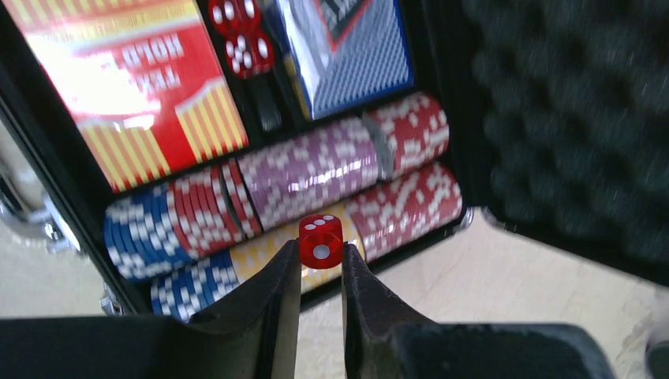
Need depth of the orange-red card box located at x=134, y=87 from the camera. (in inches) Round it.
Around 6 inches.
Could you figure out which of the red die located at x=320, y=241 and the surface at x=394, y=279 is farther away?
The surface at x=394, y=279 is more distant.
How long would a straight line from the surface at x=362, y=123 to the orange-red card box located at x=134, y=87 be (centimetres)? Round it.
Close to 11 centimetres.
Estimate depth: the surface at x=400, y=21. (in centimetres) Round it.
The depth is 18 centimetres.
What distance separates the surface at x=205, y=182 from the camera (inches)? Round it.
It's about 6 inches away.
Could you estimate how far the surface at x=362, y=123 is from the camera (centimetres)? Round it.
Somewhere near 18 centimetres.
